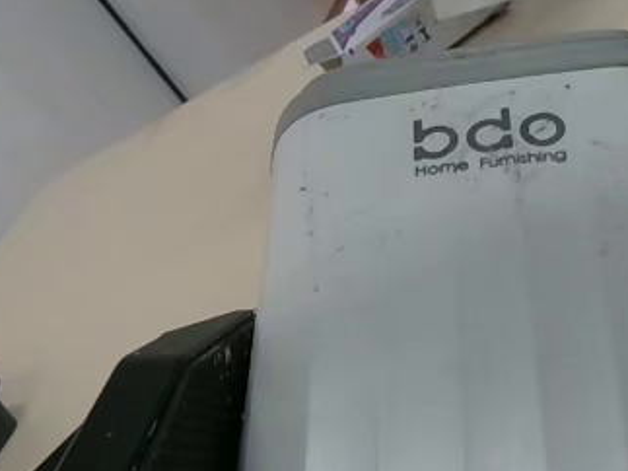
The distance between the lens and the spot at pixel (551,456) is 7 cm.
A straight line from the spot at pixel (551,456) to the spot at pixel (560,218) would be 3 cm long.
The spot at pixel (434,452) is at a depth of 7 cm.
In camera coordinates, the spot at pixel (599,154) has a depth of 9 cm.
